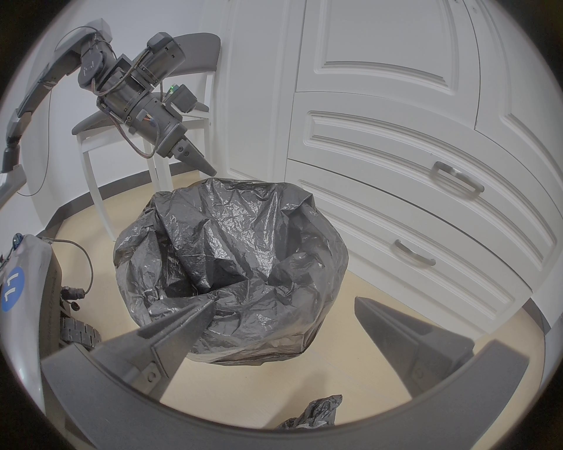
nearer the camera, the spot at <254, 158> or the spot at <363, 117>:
the spot at <363, 117>
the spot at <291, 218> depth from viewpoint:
171 millimeters
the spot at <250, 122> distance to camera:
453 millimeters
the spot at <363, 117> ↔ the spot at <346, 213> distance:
221 millimeters
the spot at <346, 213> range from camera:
363 millimeters
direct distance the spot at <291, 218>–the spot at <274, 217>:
19 millimeters
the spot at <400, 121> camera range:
202 millimeters
